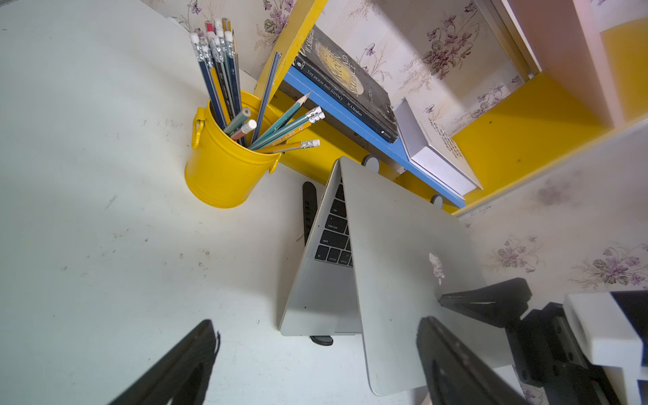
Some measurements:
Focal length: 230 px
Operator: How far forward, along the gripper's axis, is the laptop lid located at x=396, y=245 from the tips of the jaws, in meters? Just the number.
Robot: 0.137
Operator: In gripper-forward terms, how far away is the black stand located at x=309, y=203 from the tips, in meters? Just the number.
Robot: 0.307
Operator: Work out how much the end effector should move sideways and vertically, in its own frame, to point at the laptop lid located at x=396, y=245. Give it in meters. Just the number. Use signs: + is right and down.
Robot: [+0.083, +0.066]
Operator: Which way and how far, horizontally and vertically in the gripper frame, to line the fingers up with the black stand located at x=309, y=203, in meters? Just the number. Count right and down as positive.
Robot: [-0.019, +0.106]
